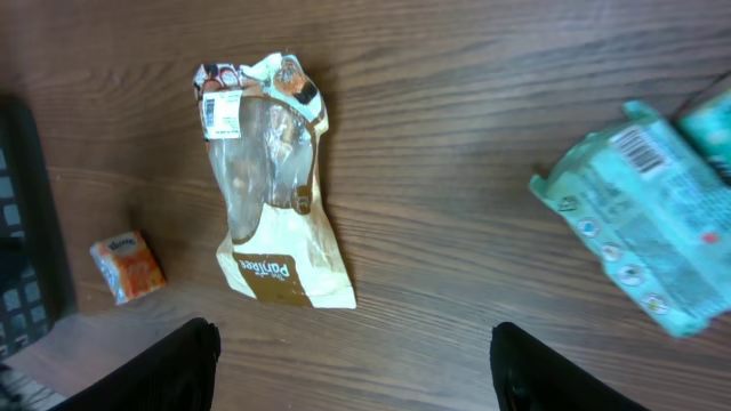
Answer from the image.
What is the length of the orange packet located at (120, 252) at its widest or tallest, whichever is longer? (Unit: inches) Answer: 2.9 in
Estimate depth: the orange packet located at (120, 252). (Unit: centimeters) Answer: 41.6 cm
